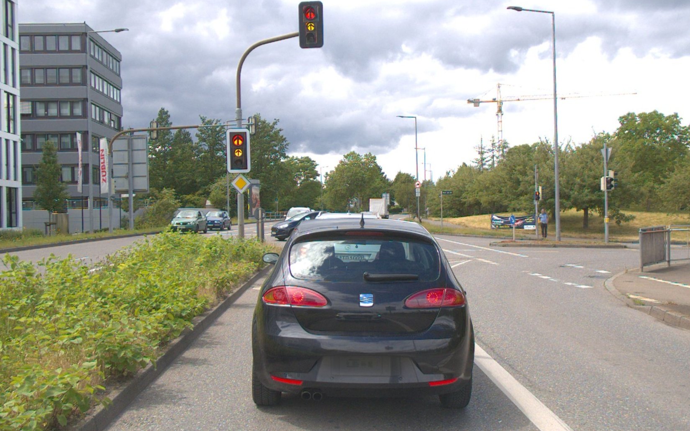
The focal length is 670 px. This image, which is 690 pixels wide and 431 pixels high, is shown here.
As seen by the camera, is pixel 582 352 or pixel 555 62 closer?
pixel 582 352

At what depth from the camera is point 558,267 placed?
18678 mm

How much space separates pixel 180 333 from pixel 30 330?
53.9 inches

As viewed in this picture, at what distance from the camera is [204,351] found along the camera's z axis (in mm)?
7372

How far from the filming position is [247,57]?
60.6 feet

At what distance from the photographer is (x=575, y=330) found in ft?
29.4

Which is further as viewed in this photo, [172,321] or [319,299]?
[172,321]

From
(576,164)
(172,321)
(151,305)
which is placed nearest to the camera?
(172,321)

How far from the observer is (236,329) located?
340 inches

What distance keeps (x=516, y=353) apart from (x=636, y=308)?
449 centimetres

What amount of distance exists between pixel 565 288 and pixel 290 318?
34.5ft

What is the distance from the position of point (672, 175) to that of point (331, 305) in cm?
5225

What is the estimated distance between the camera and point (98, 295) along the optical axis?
24.8ft

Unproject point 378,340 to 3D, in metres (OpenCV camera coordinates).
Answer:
(0.23, 0.83, 4.70)

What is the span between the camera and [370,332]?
4809 mm

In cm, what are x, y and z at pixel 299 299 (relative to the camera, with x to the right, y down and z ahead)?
(-33, 58, 487)

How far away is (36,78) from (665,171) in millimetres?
64040

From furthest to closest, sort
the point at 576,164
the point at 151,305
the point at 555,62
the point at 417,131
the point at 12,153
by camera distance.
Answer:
the point at 417,131
the point at 12,153
the point at 576,164
the point at 555,62
the point at 151,305

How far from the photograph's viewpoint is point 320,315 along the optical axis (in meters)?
4.87

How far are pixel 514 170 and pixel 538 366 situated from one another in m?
50.4

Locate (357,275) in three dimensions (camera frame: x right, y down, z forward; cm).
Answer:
(10, 45, 527)

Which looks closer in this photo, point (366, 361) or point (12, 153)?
point (366, 361)

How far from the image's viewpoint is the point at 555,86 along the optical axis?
103 ft
